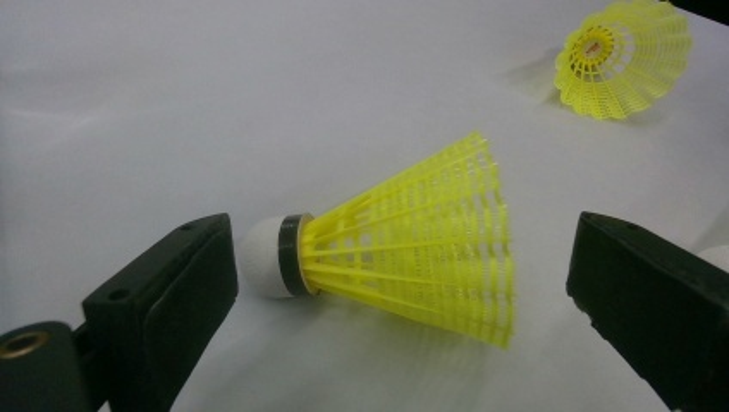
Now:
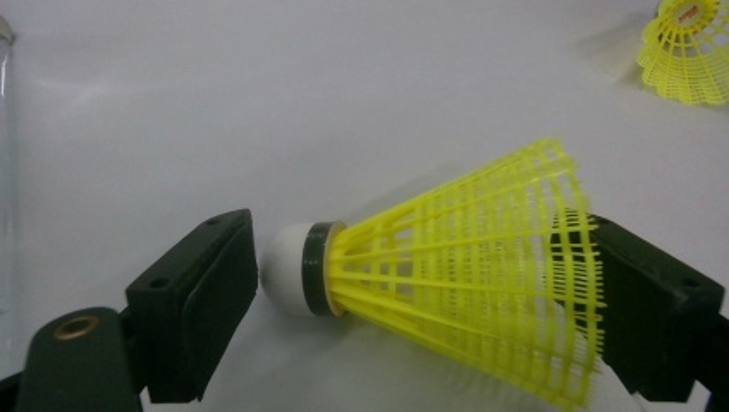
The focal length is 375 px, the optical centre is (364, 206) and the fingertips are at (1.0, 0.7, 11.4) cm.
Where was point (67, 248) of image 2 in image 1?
[55, 255]
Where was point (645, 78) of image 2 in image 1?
[563, 98]
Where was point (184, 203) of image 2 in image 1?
[170, 207]
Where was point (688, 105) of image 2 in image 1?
[599, 120]
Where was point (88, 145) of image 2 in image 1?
[75, 164]
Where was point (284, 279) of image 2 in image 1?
[262, 265]
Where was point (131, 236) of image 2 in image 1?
[118, 240]
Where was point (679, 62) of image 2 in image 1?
[589, 86]
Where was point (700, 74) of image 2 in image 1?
[606, 95]
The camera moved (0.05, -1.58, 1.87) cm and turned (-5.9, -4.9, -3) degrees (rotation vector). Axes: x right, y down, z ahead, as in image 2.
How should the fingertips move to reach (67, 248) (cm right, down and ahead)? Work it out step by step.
In image 1: (55, 255)
Lens distortion: small
Corrected for the turn = (55, 255) rotated by (5.9, 4.9, 3) degrees = (106, 200)
Parallax in y = 200 - 248 = -48 px
Pixels from centre = 200 - 206 = -6 px
Depth = (focal length · move down - pixels from centre · move ahead) / parallax = (375 · (-1.58) - (-6) · 1.87) / (-48) = (-592.5 - (-11.22)) / (-48) = -581.28 / (-48) = 12.1 cm
Right of the camera = (x - centre x) · depth / focal length = (67 - 364) · 12.1 / 375 = -9.6 cm
Down from the camera = (y - centre y) · depth / focal length = (248 - 206) · 12.1 / 375 = 1.4 cm
From the fingertips = (right, down, depth) - fingertips = (-9.6, 1.4, 12.1) - (1.0, 0.7, 11.4) = (-10.6, 0.7, 0.7) cm
If I closed now, would that point be between the fingertips? no
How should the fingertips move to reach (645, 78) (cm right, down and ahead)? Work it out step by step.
In image 1: (563, 98)
Lens distortion: small
Corrected for the turn = (563, 98) rotated by (5.9, 4.9, 3) degrees = (621, 60)
Parallax in x = 621 - 645 = -24 px
Pixels from centre = 621 - 364 = 257 px
Depth = (focal length · move right - pixels from centre · move ahead) / parallax = (375 · 0.05 - 257 · 1.87) / (-24) = (18.75 - 480.59) / (-24) = -461.84 / (-24) = 19.2 cm
Right of the camera ≈ 14.6 cm
Down from the camera ≈ -6.7 cm
From the fingertips = (right, down, depth) - fingertips = (14.6, -6.7, 19.2) - (1.0, 0.7, 11.4) = (13.6, -7.4, 7.8) cm
If I closed now, would that point be between the fingertips? no
